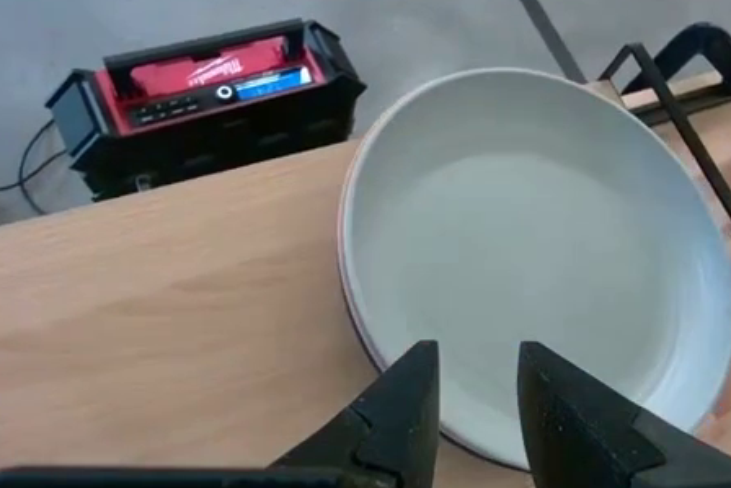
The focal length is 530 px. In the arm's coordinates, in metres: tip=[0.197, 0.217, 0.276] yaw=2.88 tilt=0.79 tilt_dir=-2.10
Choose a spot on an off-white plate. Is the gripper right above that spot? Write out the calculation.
Off-white plate: at (527, 234)
Going straight down, the gripper lands at: (378, 437)
Offset right in the image ≈ 0.069 m
Offset up in the image ≈ 0.099 m
Image right, in the arm's axes = (cos(yaw), sin(yaw)) = (cos(2.88), sin(2.88)) = (-0.966, 0.259)
Image up, in the arm's axes = (-sin(yaw), cos(yaw)) = (-0.259, -0.966)
Move = offset right × image right + offset up × image up = 0.069 × (-0.966, 0.259) + 0.099 × (-0.259, -0.966) = (-0.092, -0.078) m
Goal = tip + move = (0.197, 0.217) + (-0.092, -0.078) = (0.105, 0.139) m
Distance to move = √((-0.092)² + (-0.078)²) = 0.121 m
Lined up (within 0.02 m)? 0.121 ≥ 0.02, so no
